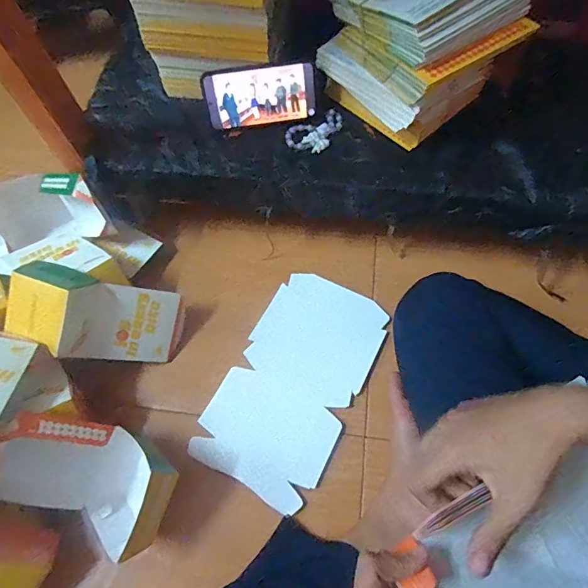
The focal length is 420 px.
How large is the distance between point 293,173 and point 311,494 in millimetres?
439

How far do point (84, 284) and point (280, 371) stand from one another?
0.29m

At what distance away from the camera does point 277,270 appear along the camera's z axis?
2.334 ft

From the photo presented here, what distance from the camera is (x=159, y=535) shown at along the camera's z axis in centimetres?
52.9

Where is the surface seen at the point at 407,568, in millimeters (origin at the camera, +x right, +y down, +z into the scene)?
(80, 193, 297)

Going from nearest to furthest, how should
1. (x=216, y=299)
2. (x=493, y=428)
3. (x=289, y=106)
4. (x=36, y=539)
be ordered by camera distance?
1. (x=493, y=428)
2. (x=36, y=539)
3. (x=289, y=106)
4. (x=216, y=299)

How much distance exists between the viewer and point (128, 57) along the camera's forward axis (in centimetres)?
71.4

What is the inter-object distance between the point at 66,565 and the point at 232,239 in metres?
0.52

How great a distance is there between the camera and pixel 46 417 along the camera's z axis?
0.49m

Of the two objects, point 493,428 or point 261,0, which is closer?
point 493,428

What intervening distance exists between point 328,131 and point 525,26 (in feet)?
0.89

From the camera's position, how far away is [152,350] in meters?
0.62

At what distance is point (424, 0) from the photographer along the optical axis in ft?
1.54

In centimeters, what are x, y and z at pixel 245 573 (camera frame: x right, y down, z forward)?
(-5.9, 33.9, 51.2)

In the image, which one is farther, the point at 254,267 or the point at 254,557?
the point at 254,267

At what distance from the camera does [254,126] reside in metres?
0.63

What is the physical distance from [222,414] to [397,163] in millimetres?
431

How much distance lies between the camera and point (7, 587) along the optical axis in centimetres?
46.9

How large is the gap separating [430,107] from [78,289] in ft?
1.72

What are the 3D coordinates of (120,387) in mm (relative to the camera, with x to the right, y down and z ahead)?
(-249, 134, 606)

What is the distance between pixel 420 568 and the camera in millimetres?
299

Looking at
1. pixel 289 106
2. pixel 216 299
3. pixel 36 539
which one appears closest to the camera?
pixel 36 539
